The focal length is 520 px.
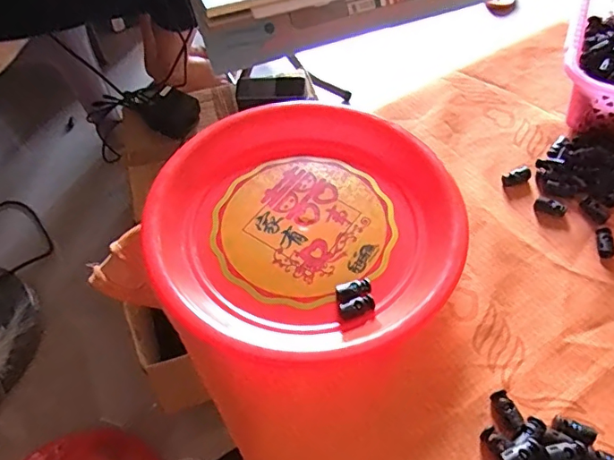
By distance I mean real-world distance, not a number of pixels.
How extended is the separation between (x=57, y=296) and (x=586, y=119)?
99.2 cm

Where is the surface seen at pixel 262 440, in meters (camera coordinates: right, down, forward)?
(-0.031, 0.147, 0.361)

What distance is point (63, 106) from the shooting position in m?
1.221

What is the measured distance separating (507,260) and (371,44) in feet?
3.028

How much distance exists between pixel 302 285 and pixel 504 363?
0.165m

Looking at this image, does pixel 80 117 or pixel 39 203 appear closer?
pixel 39 203

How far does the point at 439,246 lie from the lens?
0.417m

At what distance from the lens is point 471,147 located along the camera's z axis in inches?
20.53

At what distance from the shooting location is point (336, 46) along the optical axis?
118.0cm

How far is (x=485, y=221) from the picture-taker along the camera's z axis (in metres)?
0.462

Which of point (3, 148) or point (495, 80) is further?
point (3, 148)

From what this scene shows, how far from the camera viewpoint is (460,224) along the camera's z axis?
0.420 meters

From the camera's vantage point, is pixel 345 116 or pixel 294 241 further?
pixel 345 116

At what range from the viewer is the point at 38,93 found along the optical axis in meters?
1.161

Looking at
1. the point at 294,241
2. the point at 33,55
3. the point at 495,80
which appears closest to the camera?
the point at 294,241

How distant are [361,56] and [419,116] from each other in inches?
30.14

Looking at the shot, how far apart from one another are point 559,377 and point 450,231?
13.6 cm

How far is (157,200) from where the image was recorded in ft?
1.440

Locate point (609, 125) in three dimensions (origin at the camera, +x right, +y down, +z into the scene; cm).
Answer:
(29.4, -10.1, 50.1)

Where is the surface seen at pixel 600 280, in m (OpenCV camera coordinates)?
(0.247, 0.043, 0.435)

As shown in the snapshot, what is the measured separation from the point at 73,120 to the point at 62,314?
18.78 inches

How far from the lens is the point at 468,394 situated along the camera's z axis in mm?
380

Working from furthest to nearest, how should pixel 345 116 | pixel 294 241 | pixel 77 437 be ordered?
pixel 77 437, pixel 345 116, pixel 294 241
